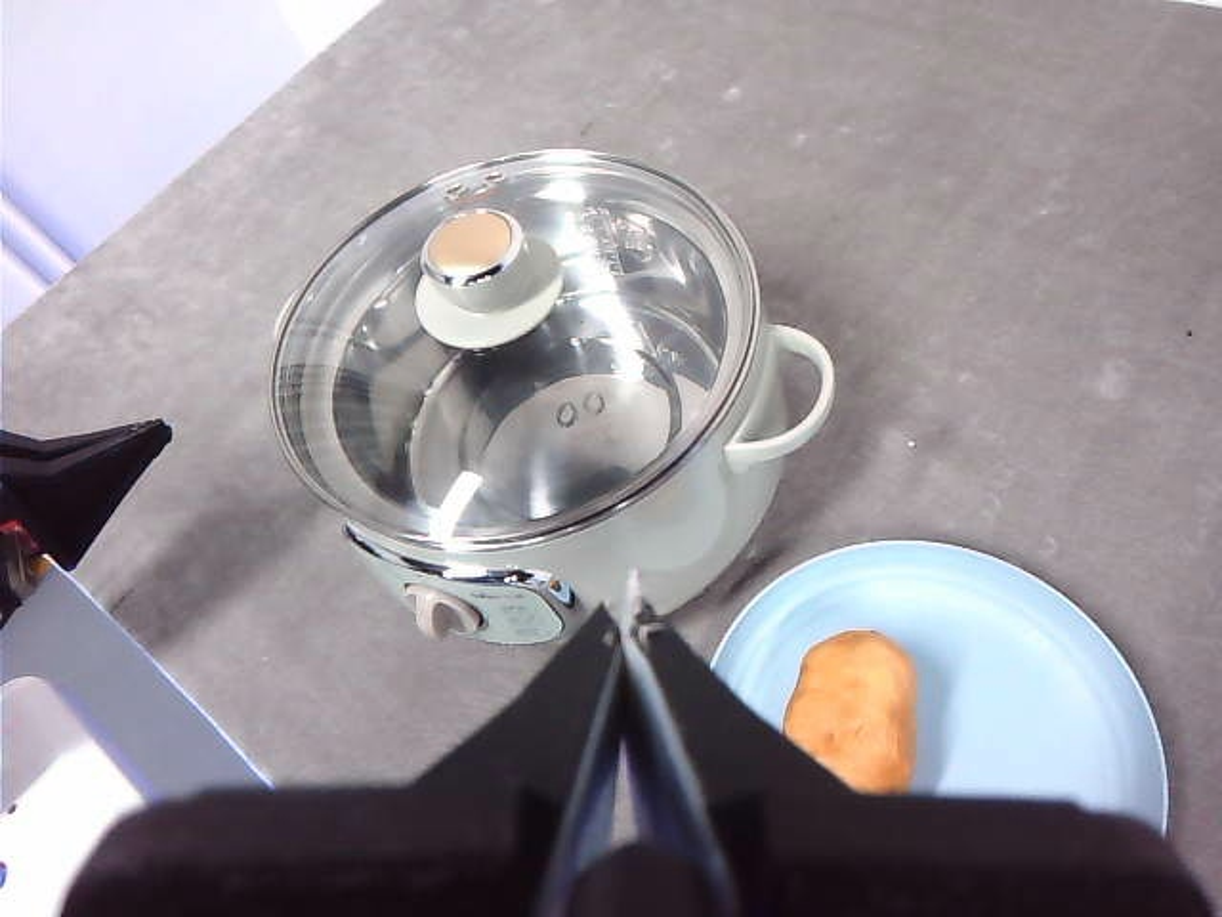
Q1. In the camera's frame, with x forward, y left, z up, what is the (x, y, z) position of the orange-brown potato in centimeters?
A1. [37.0, -9.6, -11.1]

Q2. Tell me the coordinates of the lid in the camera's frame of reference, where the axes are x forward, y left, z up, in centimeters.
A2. [38.9, 8.4, 6.4]

